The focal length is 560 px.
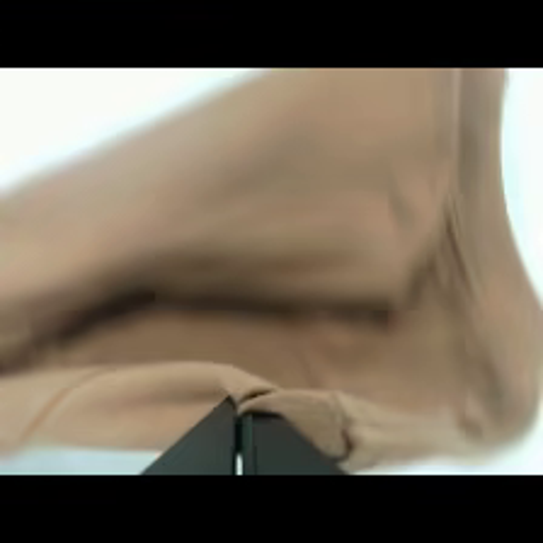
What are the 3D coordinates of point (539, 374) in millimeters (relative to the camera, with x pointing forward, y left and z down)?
(279, -152, 36)

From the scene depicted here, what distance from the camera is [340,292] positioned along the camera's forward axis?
32.5 centimetres

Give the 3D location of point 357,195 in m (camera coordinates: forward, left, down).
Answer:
(0.330, -0.072, -0.063)

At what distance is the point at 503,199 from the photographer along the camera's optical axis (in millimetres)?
296

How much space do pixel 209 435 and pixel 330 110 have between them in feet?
0.810

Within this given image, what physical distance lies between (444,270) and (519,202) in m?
0.050

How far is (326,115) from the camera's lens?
13.29 inches

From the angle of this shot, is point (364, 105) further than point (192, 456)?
Yes

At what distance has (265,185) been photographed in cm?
34.2

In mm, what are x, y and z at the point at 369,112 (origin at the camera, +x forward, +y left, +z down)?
(332, -80, -113)

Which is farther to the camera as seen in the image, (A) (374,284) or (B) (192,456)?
(A) (374,284)

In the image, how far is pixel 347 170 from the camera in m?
0.334

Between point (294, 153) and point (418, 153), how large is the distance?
2.84 inches

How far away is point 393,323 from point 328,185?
0.300 feet

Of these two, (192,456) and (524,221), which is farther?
(524,221)

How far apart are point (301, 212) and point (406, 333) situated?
9.4cm

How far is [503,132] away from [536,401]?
0.143m

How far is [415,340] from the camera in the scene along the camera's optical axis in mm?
309

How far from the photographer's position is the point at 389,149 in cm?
32.8

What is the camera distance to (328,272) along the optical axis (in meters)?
0.327

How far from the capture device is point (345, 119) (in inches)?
13.18
